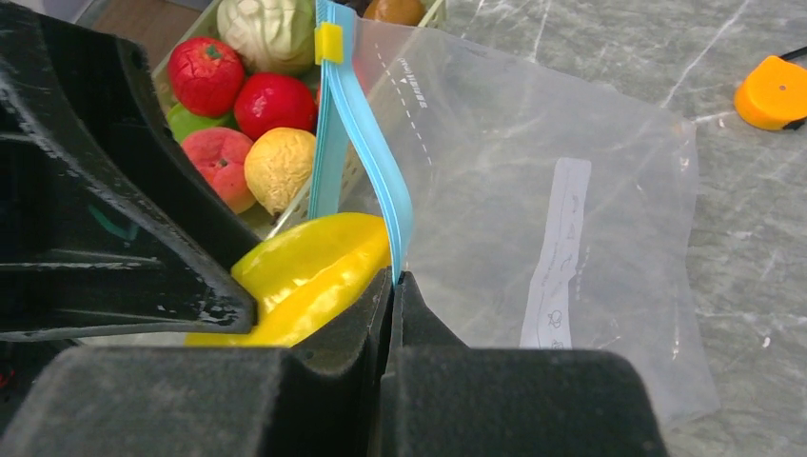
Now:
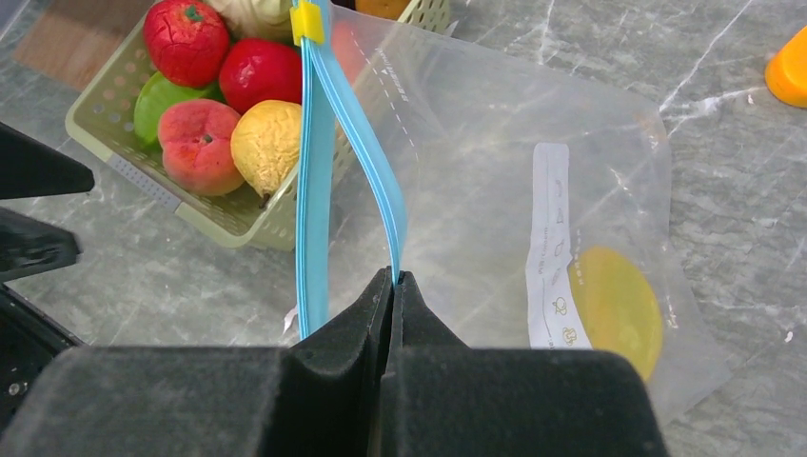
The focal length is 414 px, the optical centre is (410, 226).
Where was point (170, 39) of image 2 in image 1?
[192, 74]
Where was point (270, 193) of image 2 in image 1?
[280, 211]
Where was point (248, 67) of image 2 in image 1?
[261, 98]
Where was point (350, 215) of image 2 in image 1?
hidden
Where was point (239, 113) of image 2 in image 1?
[252, 140]
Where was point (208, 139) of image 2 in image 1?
[224, 163]
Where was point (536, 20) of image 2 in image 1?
[524, 53]
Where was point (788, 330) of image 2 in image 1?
[765, 336]
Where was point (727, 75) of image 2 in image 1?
[700, 101]
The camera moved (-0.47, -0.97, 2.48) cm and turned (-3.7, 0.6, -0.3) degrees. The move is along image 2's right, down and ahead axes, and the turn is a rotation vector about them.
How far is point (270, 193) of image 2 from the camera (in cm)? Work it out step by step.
In image 1: (280, 211)
Lens distortion: small
Without the rotation = (280, 211) rotated by (3.7, -0.6, 0.3) degrees = (275, 183)
Parallax in y = 183 - 193 = -10 px
Pixels from centre = 183 - 226 = -43 px
Depth = (focal length · move down - pixels from centre · move ahead) / parallax = (414 · (-0.97) - (-43) · 2.48) / (-10) = (-401.58 - (-106.64)) / (-10) = -294.94 / (-10) = 29.5 cm
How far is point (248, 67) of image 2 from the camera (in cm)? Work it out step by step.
In image 1: (261, 98)
Lens distortion: small
Without the rotation = (261, 98) rotated by (3.7, -0.6, 0.3) degrees = (253, 67)
Parallax in x = 253 - 248 = 5 px, too small to triangulate
Depth ≈ 33.8 cm
